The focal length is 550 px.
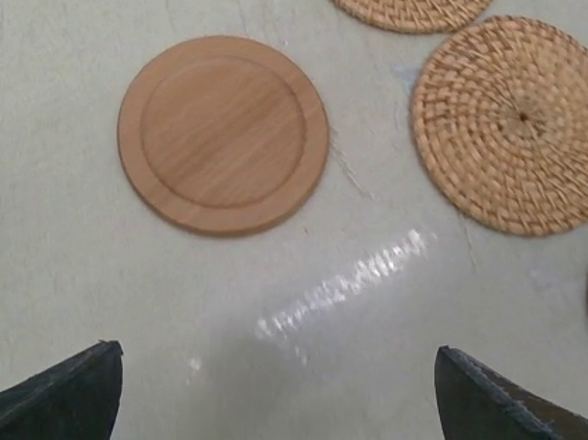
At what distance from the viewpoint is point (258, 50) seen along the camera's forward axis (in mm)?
253

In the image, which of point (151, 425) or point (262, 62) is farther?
point (262, 62)

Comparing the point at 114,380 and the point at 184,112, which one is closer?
the point at 114,380

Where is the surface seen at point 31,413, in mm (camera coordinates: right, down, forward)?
(-47, 35, 96)

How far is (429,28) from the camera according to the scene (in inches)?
10.47

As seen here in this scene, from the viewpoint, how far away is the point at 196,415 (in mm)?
215

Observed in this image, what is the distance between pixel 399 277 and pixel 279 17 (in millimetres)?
132

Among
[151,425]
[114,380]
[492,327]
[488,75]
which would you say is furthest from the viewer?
[488,75]

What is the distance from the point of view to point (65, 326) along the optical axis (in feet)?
0.721

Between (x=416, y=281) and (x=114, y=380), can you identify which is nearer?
(x=114, y=380)

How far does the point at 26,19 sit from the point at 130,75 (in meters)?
0.053

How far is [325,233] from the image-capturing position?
23.9 centimetres

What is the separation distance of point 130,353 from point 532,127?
20.5cm

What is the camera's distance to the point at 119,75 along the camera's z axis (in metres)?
0.249

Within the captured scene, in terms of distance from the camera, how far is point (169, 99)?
0.802 feet

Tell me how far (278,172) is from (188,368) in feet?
0.296

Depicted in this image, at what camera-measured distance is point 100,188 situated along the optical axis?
235 millimetres

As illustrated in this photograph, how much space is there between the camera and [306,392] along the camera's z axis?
22.1 cm

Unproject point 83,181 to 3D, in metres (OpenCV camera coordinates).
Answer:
(-0.088, -0.016, 0.235)

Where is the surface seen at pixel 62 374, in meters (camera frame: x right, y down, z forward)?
(-0.049, 0.032, 0.114)

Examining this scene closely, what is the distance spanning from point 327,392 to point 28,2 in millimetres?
216

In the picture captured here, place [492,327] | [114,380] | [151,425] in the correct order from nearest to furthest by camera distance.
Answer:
[114,380] < [151,425] < [492,327]

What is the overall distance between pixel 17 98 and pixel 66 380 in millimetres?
171
